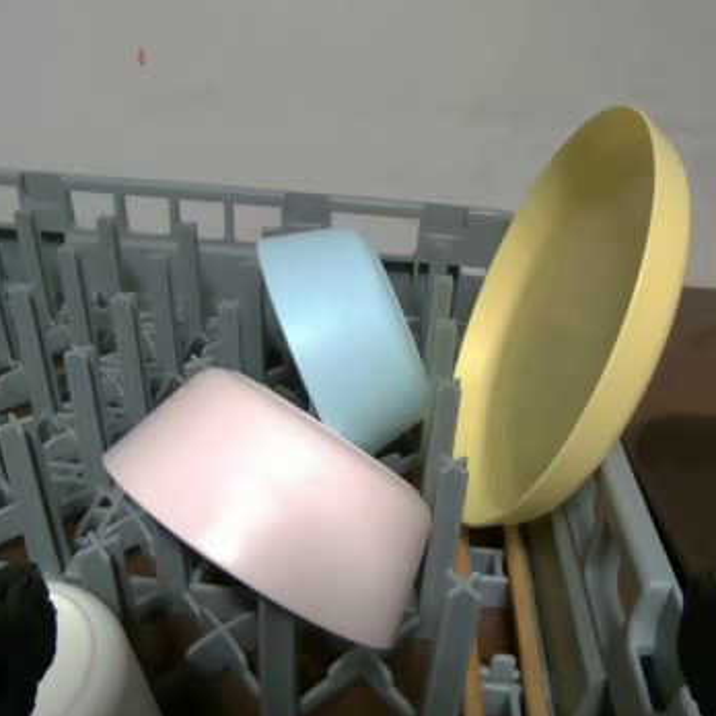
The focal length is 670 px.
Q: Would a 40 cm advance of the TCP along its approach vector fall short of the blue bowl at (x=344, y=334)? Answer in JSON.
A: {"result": false}
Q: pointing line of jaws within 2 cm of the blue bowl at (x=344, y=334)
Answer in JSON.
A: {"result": false}
